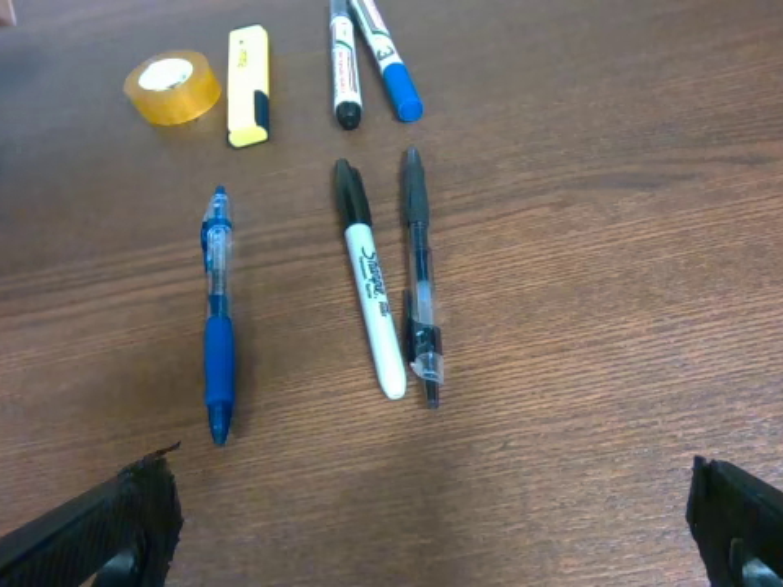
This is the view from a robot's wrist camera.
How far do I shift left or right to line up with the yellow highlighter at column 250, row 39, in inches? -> 5.0 in left.
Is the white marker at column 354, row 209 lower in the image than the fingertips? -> No.
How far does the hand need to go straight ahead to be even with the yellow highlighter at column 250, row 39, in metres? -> Approximately 0.314 m.
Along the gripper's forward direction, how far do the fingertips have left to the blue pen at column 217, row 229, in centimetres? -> Approximately 18.1 cm.
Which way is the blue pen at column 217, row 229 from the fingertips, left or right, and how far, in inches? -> 4.4 in left.
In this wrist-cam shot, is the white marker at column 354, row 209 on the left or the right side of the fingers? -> Left.
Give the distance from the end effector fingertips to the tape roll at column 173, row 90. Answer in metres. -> Approximately 0.322 m.
